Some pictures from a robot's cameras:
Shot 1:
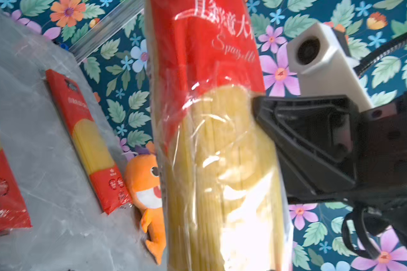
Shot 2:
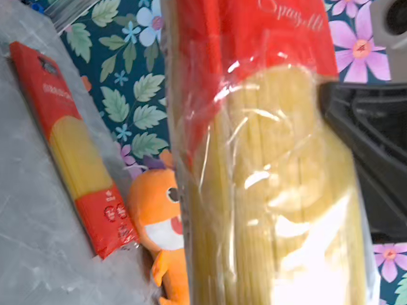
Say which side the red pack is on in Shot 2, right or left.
left
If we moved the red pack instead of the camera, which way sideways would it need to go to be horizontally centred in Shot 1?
right
